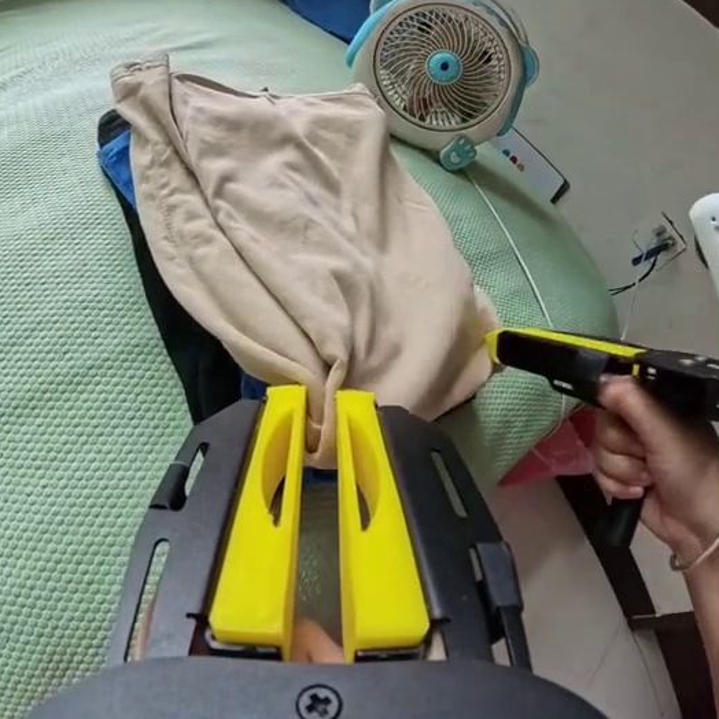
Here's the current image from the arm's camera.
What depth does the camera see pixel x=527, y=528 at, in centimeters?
116.3 centimeters, roughly.
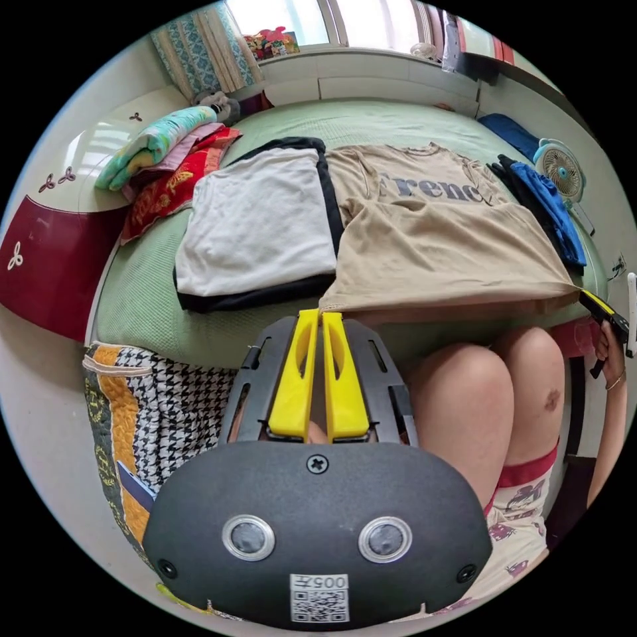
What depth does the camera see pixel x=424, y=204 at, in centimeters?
33.2 centimeters, roughly.
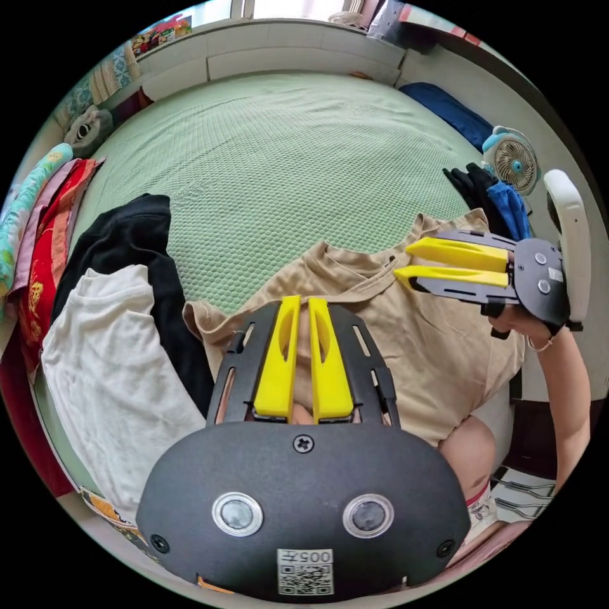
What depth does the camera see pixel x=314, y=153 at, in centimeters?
26.6 centimeters, roughly.
